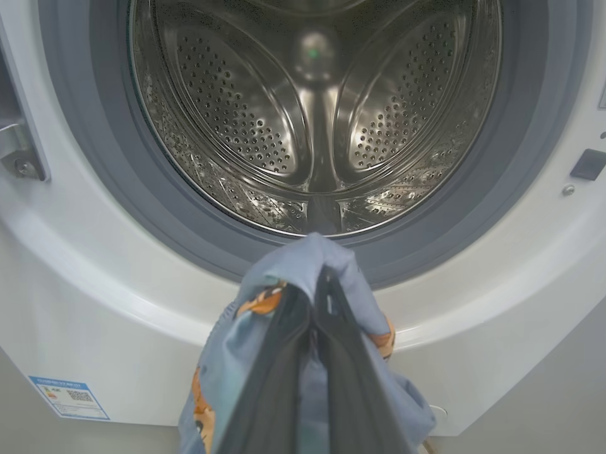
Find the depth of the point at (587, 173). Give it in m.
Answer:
0.205 meters
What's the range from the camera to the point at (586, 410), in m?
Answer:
0.506 meters
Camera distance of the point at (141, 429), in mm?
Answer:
390 millimeters
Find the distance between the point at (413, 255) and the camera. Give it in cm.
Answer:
27.3 centimeters
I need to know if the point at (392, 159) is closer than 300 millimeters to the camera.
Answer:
no
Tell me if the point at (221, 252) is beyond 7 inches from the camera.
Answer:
yes
